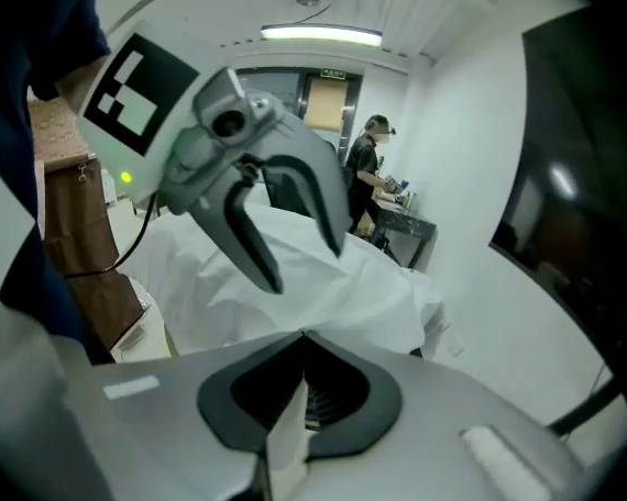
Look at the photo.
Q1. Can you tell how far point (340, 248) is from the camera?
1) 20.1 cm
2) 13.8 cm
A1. 2)

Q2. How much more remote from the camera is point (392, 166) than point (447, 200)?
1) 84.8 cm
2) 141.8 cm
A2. 1)

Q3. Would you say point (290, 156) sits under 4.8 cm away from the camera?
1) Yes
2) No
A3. 2)

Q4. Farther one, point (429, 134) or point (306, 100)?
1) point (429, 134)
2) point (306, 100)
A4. 2)

